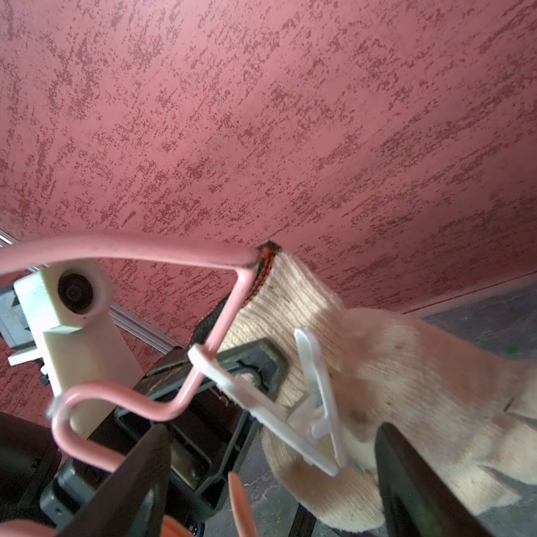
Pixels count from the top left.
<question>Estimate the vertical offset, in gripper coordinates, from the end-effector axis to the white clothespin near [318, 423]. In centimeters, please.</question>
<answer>down by 2.9 cm</answer>
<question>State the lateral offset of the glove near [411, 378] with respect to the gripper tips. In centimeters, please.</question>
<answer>right by 5.7 cm</answer>
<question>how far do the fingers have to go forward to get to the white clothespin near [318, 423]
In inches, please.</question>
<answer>1.2 in</answer>
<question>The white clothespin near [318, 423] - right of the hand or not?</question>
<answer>yes</answer>
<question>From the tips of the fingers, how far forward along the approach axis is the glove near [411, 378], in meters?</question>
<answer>0.033 m</answer>
